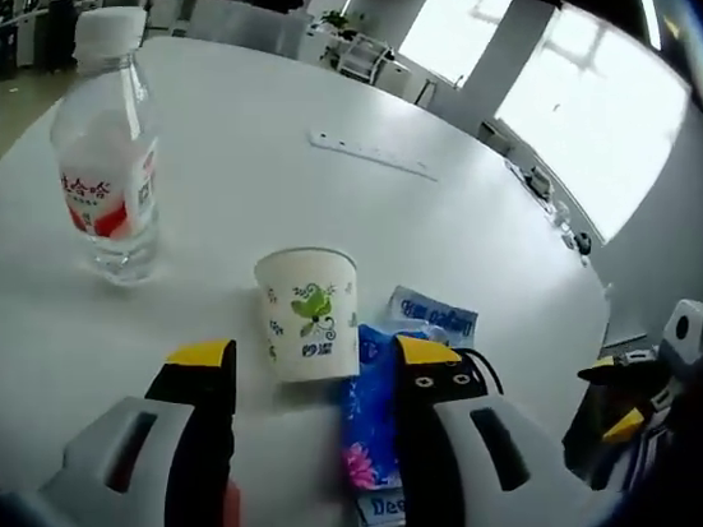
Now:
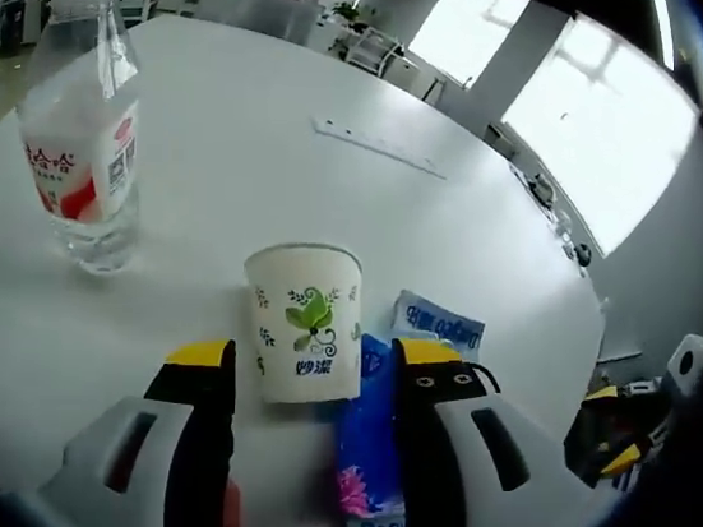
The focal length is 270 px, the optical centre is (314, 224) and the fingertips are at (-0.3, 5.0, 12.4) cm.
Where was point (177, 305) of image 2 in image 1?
[196, 307]
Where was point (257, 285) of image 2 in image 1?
[267, 285]
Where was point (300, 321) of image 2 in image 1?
[304, 311]
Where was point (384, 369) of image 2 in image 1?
[383, 357]
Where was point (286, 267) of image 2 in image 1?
[290, 268]
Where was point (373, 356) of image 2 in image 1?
[370, 344]
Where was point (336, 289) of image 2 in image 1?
[333, 284]
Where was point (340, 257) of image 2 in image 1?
[336, 258]
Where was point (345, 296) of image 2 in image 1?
[341, 290]
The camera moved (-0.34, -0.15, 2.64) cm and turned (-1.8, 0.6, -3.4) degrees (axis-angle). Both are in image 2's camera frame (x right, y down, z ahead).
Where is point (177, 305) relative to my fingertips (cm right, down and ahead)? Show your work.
In image 1: (196, 307)
Lens distortion: too large to triangulate
Estimated depth ≈ 14.8 cm
Right of the camera ≈ -8.5 cm
Down from the camera ≈ 5.1 cm
From the fingertips = (right, down, depth) - fingertips = (-8.5, 5.1, 14.8) - (-0.3, 5.0, 12.4) = (-8.2, 0.1, 2.4) cm
Is that point where the fingertips would close? no
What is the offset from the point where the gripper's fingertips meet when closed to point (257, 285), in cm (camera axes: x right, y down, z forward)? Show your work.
In image 1: (267, 285)
Lens distortion: small
Without the rotation = (267, 285) rotated by (1.8, -0.6, 3.4) degrees = (261, 273)
Shift in y = 273 - 285 = -12 px
Pixels from centre = 273 - 224 = 49 px
Depth = (focal length × move down - pixels from centre × move ahead) / shift = (270 × (-0.15) - 49 × 2.64) / (-12) = (-40.5 - 129.36) / (-12) = -169.86 / (-12) = 14.2 cm
Right of the camera = (x - centre x) × depth / focal length = (257 - 314) × 14.2 / 270 = -3.0 cm
Down from the camera = (y - centre y) × depth / focal length = (285 - 224) × 14.2 / 270 = 3.2 cm
From the fingertips = (right, down, depth) - fingertips = (-3.0, 3.2, 14.2) - (-0.3, 5.0, 12.4) = (-2.7, -1.8, 1.8) cm
Is that point where the fingertips would close? no
